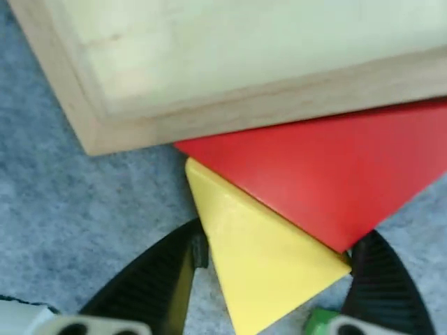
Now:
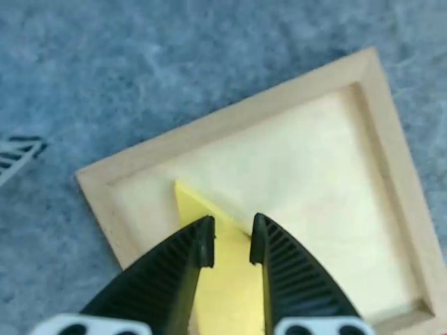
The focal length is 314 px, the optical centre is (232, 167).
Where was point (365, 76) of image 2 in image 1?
out of view
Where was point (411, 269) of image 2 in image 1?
out of view
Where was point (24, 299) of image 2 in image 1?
out of view
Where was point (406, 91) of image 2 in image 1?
out of view
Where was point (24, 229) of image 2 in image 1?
out of view
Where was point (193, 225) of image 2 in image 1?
on the gripper
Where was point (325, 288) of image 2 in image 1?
on the gripper
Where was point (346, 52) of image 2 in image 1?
out of view
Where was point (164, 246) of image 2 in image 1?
on the gripper
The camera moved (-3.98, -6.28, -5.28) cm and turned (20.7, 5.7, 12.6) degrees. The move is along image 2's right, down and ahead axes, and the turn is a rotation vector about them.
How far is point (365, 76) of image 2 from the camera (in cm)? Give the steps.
Same point in image 1: out of view, so can't triangulate
Estimated depth ≈ 11.6 cm
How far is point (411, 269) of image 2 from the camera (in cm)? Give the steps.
Same point in image 1: out of view, so can't triangulate
Estimated depth ≈ 13.6 cm
